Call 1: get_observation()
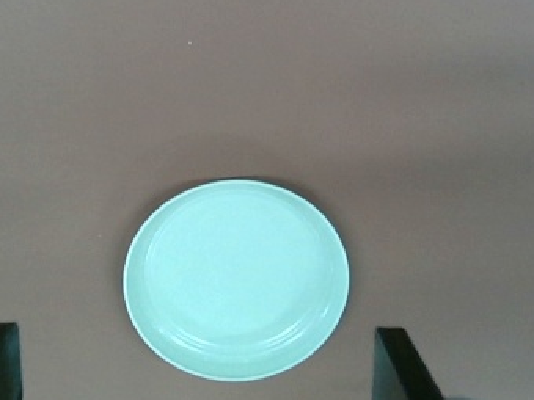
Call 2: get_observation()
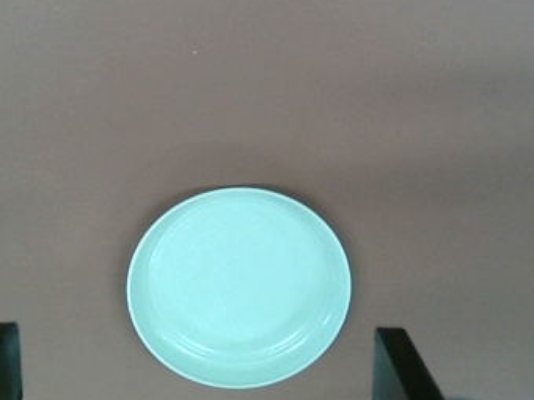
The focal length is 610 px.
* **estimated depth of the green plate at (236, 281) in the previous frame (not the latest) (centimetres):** 55.4
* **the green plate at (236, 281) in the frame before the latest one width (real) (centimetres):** 19.9
